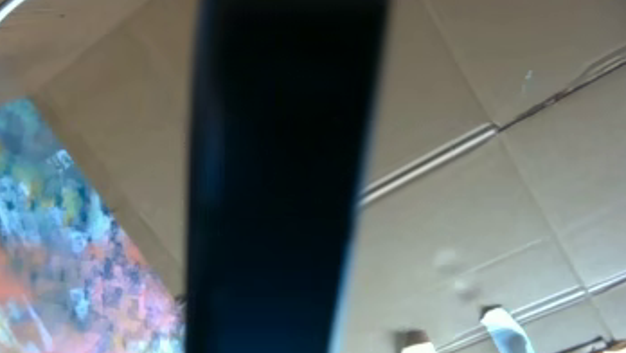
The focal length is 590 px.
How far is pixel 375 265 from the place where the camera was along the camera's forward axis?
0.992 m

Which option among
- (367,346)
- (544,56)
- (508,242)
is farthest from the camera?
(367,346)

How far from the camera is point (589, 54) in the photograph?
2.851 feet

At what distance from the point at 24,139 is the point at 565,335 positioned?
968 millimetres

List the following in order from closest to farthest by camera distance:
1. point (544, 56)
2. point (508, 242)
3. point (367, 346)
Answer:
point (544, 56) → point (508, 242) → point (367, 346)

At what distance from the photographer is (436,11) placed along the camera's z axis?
0.860 metres

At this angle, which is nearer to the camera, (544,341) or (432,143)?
(432,143)

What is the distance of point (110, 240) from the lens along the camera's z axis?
101.4 centimetres

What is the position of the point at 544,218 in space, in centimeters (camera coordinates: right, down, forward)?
(34.7, 6.6, 94.8)

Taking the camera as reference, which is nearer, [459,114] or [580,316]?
[459,114]

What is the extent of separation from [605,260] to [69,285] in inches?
36.04

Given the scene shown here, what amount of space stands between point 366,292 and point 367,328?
0.073m

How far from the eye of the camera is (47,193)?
3.253 ft

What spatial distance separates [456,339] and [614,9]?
548 millimetres

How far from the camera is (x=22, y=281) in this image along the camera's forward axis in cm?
105.6

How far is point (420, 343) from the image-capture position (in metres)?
1.034

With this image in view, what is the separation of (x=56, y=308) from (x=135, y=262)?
0.692ft

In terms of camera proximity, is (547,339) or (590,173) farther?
(547,339)

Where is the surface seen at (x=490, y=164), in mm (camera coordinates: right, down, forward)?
(260, -16, 926)

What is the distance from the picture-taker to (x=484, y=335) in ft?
3.344

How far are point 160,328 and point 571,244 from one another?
28.08 inches

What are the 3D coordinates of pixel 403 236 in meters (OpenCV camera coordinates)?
(0.142, 0.098, 0.972)

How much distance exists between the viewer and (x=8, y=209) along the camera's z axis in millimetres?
1005
